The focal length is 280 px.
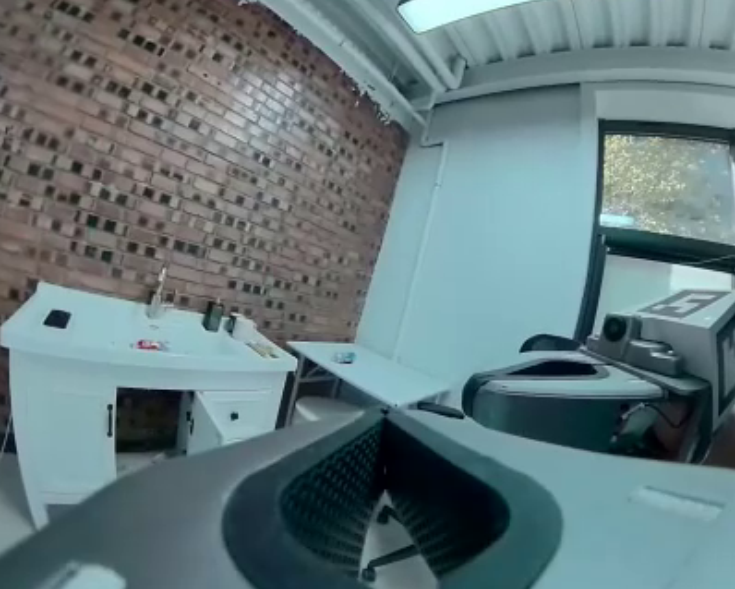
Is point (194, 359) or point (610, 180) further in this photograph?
point (610, 180)

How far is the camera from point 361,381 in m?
1.264

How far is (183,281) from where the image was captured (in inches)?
46.61

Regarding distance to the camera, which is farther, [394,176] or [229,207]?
[394,176]

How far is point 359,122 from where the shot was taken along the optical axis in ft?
5.503

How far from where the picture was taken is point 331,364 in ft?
4.580

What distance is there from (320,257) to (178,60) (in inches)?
50.85

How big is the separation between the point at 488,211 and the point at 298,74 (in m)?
1.382

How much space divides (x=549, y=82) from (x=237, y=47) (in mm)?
1813

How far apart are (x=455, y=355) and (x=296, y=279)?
1.037 m

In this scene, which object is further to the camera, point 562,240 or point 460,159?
point 460,159

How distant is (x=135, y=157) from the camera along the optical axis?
90.5cm

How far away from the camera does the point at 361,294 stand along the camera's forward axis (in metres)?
2.048

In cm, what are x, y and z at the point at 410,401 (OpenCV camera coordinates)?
(18.2, 46.2, 115.3)

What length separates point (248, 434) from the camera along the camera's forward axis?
3.479 feet

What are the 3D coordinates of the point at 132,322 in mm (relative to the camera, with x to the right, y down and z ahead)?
(-963, 124, 965)

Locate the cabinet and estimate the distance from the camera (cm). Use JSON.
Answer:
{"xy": [144, 397], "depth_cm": 111.3}

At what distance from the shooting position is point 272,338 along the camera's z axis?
1.604m
